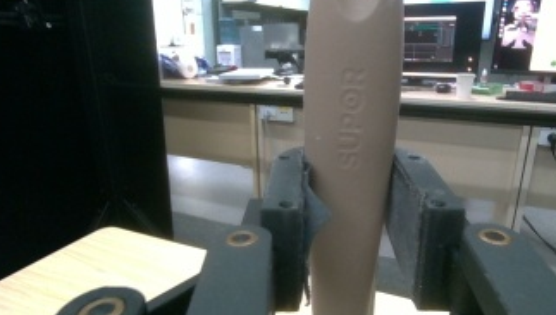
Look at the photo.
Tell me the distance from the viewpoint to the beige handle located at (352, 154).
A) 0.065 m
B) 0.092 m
B
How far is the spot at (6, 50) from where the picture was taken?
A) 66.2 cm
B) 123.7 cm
B
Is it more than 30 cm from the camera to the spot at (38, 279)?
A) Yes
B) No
A
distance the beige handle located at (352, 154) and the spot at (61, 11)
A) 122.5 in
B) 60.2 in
B
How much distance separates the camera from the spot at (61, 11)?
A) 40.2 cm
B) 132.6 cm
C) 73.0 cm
B
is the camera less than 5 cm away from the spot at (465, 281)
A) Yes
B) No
B
